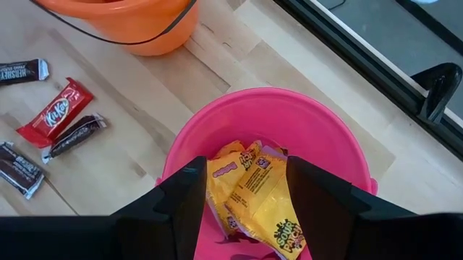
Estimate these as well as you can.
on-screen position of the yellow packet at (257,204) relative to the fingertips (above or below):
below
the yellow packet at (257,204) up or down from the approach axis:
down
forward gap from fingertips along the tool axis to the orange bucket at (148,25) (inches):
4.5
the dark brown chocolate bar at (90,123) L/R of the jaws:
left
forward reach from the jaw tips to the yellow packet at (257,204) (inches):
2.9
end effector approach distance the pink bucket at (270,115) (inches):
3.9
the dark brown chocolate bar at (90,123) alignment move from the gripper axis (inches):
6.7 to the left, 1.3 down
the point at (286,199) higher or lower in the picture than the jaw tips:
lower
